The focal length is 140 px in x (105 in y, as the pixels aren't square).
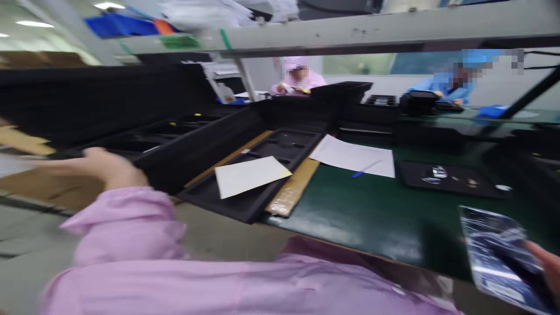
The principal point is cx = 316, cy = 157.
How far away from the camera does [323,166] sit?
488mm

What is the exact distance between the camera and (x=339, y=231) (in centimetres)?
30.9

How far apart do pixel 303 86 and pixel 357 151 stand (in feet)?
3.930

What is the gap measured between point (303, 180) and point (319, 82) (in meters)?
1.460

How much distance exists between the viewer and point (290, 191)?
1.273ft

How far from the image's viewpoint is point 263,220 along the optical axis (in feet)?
1.122

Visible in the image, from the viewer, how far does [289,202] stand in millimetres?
361

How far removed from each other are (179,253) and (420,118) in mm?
1273

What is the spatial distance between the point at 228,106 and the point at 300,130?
33.9 centimetres

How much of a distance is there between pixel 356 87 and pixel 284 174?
859 millimetres

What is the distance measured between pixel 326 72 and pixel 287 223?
2390 millimetres

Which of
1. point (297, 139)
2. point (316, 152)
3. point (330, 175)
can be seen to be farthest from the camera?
point (297, 139)

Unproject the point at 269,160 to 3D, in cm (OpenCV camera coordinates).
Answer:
(-16.0, 1.3, 47.5)

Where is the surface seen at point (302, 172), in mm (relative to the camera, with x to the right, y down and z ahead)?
(-45, 65, 444)

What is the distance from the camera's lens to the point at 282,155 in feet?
1.635

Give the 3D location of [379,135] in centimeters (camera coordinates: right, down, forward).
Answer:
(29.7, -13.7, 64.9)

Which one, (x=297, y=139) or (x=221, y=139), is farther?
(x=297, y=139)

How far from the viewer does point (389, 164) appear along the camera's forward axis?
50.4cm

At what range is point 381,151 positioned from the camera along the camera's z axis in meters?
0.570

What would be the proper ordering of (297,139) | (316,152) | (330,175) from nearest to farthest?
(330,175)
(316,152)
(297,139)

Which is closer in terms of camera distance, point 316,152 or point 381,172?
point 381,172

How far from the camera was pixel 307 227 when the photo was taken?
32.2 cm
